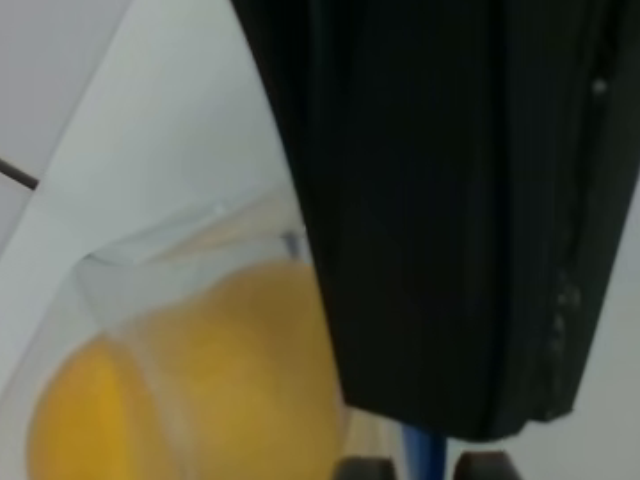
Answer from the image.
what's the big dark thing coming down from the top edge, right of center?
It's a black, tapered block-like part, probably part of the gripper.
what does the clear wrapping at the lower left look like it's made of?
It looks like thin transparent plastic.
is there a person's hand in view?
No, there's no hand visible.
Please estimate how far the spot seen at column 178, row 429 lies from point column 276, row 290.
0.052 m
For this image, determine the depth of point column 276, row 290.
0.287 m
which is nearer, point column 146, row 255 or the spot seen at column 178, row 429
the spot seen at column 178, row 429
